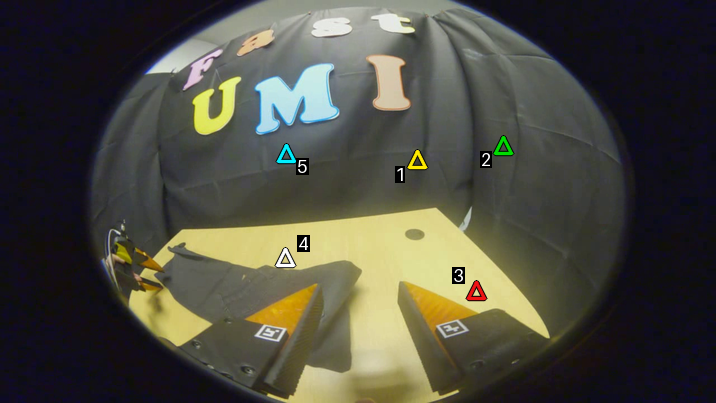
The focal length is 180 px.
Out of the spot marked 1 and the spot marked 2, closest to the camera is the spot marked 2.
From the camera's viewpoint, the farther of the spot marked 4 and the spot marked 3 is the spot marked 4.
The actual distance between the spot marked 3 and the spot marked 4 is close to 49 centimeters.
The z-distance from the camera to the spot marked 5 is 69 centimeters.
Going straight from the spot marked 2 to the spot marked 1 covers 38 centimeters.
